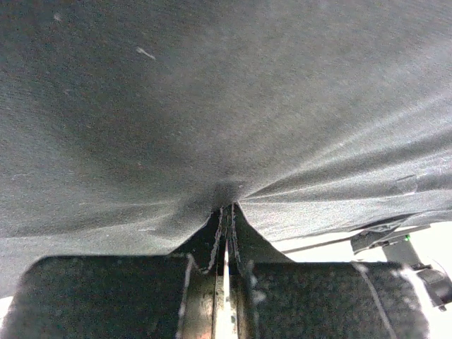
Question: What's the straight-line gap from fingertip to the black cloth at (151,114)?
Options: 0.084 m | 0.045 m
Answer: 0.084 m

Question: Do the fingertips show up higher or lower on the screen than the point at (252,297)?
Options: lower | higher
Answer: higher

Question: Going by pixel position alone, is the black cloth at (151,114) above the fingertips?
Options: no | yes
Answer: yes

